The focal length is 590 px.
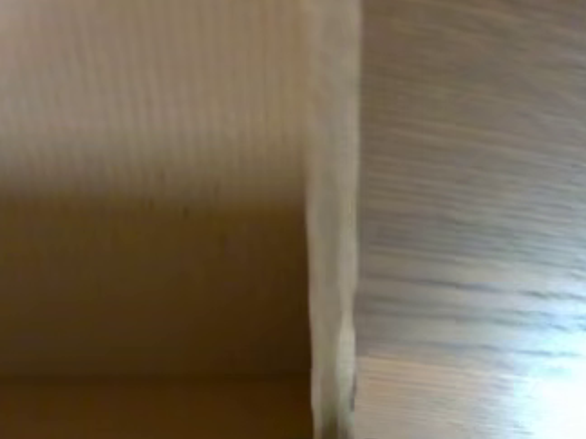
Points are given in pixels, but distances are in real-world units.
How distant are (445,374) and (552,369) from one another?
34mm

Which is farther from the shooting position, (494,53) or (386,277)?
(386,277)

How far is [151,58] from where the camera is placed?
0.151 meters

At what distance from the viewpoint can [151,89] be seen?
0.154 metres

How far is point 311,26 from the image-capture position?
146 mm

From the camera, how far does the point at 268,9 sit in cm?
14.5

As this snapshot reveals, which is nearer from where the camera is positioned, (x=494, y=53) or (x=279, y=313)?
(x=494, y=53)

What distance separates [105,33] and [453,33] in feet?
0.278

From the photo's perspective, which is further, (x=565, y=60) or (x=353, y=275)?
(x=353, y=275)

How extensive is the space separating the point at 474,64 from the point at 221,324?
10.1cm

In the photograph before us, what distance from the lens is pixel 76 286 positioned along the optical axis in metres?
0.174

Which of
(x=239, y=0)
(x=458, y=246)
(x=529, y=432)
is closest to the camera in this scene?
(x=239, y=0)

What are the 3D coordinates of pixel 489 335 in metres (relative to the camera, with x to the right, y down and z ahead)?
(0.061, 0.036, 0.176)

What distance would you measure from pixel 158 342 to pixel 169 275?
0.022 meters

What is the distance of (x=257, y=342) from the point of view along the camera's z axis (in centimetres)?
17.5

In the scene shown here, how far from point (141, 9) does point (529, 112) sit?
10.0cm

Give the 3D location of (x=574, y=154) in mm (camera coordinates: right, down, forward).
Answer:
(76, -18, 154)

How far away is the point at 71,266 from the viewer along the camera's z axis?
0.173 m

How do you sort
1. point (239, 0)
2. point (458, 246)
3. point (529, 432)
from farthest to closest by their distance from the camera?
point (529, 432)
point (458, 246)
point (239, 0)

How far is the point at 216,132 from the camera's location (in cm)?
15.7

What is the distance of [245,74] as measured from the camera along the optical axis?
0.495 ft

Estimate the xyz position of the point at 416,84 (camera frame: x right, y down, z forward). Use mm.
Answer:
(32, -34, 150)

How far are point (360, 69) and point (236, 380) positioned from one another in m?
0.097
